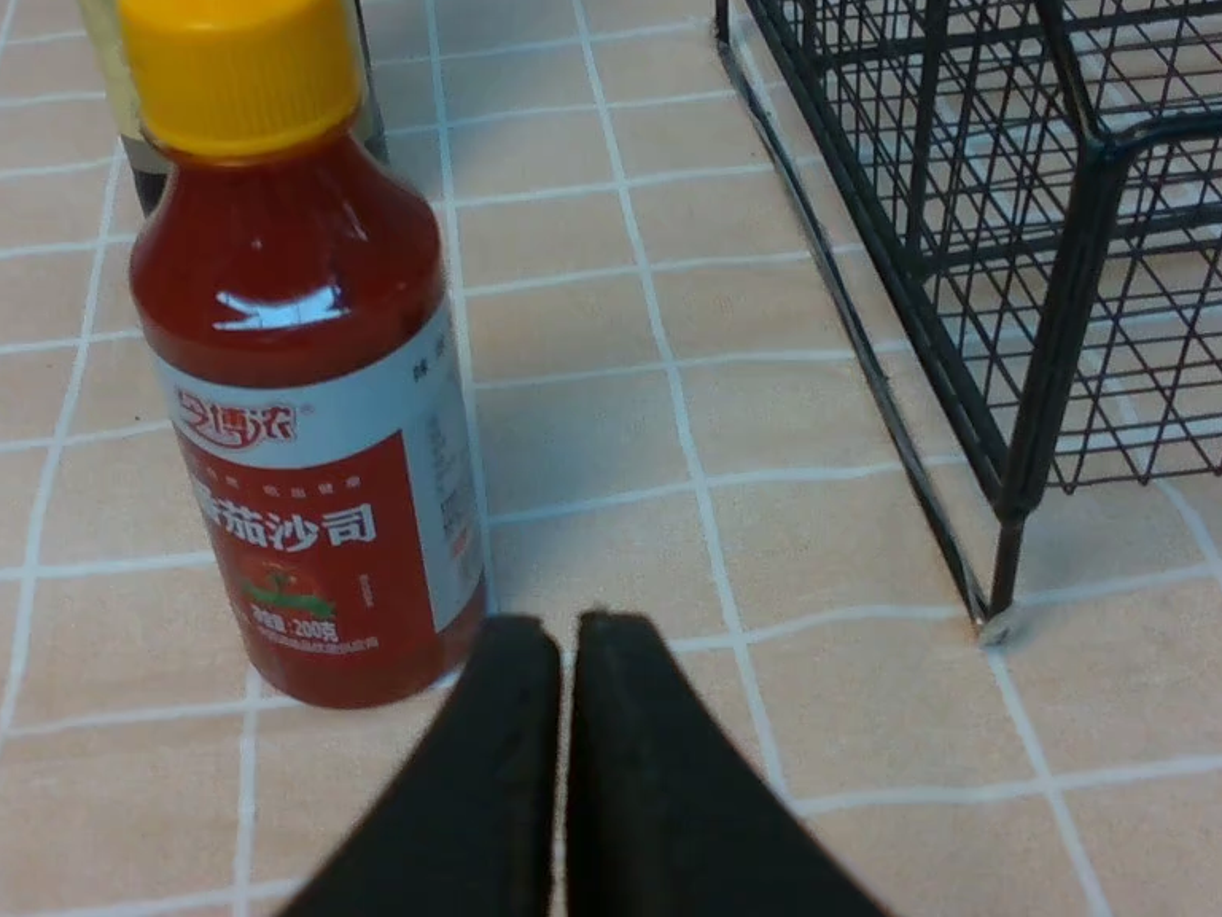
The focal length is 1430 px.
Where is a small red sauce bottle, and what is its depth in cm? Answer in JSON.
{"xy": [285, 277], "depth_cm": 20.5}
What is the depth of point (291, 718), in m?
0.28
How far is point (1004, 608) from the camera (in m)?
0.28
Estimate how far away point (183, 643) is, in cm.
29.0
